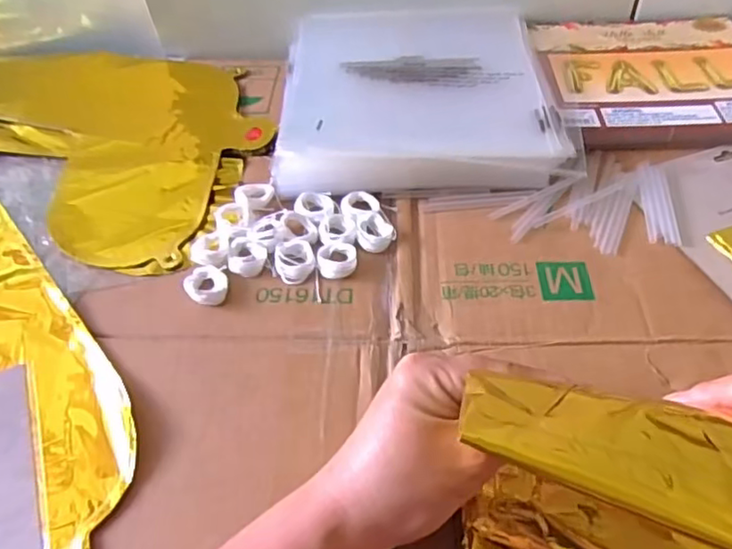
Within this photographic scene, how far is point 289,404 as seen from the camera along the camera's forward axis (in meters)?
0.366

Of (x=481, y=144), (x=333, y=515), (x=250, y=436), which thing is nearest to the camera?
(x=333, y=515)

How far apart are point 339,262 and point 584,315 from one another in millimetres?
162

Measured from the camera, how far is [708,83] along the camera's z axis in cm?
51.1

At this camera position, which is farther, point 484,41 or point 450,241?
point 484,41

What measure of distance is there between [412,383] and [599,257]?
20.6 centimetres

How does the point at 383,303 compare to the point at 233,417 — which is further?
the point at 383,303

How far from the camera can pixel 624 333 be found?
0.381m

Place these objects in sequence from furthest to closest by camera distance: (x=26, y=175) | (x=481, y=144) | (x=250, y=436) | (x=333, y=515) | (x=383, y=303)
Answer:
(x=26, y=175), (x=481, y=144), (x=383, y=303), (x=250, y=436), (x=333, y=515)

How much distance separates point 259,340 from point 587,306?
8.21 inches

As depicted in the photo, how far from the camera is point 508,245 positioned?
433 millimetres

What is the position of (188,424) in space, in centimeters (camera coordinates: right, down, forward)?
(-10.0, 8.5, 36.2)

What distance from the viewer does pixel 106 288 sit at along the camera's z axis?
435mm

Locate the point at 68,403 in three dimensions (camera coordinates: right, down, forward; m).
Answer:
(-0.170, 0.073, 0.370)

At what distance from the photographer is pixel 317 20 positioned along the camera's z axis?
1.979 feet

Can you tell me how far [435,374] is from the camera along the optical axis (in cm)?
28.2

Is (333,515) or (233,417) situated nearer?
(333,515)

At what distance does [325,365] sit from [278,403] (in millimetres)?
36

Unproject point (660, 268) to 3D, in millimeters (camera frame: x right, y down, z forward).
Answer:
(196, -4, 408)

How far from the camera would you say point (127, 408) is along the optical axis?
1.193ft

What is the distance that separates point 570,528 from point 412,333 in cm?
14.2

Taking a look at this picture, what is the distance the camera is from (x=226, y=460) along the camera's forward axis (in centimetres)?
34.7

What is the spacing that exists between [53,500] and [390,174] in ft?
0.972
